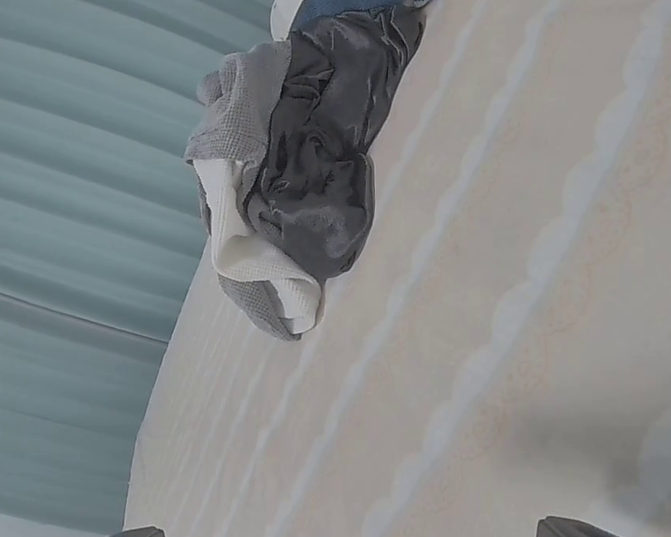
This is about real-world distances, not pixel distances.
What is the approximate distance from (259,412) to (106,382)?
1.766m

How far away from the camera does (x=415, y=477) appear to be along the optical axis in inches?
6.28

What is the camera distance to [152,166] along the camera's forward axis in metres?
1.463

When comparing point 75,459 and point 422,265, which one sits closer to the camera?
point 422,265

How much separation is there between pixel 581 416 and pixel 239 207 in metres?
0.256

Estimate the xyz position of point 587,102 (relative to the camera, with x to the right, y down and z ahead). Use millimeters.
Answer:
(103, -72, 150)

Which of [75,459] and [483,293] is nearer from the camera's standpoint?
[483,293]

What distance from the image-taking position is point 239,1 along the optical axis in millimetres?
1331

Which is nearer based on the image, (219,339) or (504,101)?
(504,101)

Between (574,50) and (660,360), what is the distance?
147mm

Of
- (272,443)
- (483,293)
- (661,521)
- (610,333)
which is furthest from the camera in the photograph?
(272,443)

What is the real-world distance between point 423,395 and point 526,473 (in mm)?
66

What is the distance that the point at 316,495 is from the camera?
0.727 feet

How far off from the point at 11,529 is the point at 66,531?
36.3 centimetres

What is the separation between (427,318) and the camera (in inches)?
7.66

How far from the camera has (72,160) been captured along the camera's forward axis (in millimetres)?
1366

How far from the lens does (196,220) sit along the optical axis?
1.577 meters

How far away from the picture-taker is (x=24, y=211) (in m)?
1.373

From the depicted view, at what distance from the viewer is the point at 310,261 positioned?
30.3cm

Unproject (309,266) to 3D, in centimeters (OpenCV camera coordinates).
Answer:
(-1.9, -0.2, 30.5)

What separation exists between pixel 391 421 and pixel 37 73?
168.2cm

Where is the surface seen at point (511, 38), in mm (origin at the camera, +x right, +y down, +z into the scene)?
(100, -135, 212)

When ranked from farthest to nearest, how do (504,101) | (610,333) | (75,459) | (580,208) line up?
(75,459), (504,101), (580,208), (610,333)
